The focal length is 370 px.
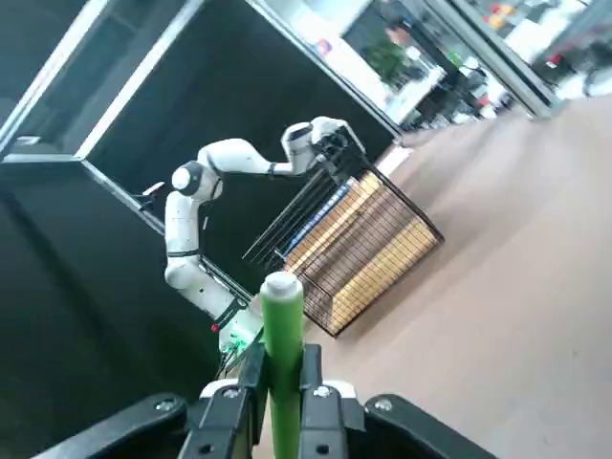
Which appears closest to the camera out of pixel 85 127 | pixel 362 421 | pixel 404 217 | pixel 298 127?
pixel 362 421

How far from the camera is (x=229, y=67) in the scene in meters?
1.680

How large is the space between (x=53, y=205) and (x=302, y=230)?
1083mm

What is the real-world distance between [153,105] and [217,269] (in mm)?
833

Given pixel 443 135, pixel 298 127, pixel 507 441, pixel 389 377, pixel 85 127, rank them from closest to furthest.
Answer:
pixel 507 441 → pixel 389 377 → pixel 298 127 → pixel 443 135 → pixel 85 127

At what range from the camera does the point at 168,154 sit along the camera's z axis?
1756mm

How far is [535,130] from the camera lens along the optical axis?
2.242 feet

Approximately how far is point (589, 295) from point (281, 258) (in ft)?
1.935

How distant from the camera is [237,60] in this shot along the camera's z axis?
1675mm

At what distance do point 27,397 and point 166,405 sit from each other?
0.984 metres

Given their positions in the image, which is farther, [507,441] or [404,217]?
[404,217]

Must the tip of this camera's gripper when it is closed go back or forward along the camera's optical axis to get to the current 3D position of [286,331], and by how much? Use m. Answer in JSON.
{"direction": "back", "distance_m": 0.025}

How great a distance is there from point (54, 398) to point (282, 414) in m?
0.979

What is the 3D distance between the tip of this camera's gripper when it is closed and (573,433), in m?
0.259

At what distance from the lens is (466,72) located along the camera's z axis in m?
1.315

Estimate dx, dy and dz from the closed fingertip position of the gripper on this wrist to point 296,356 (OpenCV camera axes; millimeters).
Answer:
(5, -9, -21)

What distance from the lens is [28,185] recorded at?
4.373ft

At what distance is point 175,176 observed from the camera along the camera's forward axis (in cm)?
115.3

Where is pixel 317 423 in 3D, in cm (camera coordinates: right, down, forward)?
(0.3, 4.8, 9.2)

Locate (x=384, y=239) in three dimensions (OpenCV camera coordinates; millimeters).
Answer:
(163, 18, 780)

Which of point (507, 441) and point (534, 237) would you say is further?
point (534, 237)

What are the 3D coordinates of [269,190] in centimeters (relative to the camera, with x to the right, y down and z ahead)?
(-18.6, -19.7, 180.9)

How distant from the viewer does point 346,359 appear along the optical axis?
25.61 inches

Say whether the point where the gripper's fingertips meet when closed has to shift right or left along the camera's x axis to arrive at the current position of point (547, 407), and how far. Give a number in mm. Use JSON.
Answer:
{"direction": "right", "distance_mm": 207}

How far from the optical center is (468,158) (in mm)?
867

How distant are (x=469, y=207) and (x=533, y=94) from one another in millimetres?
243

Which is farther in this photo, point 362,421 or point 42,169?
point 42,169
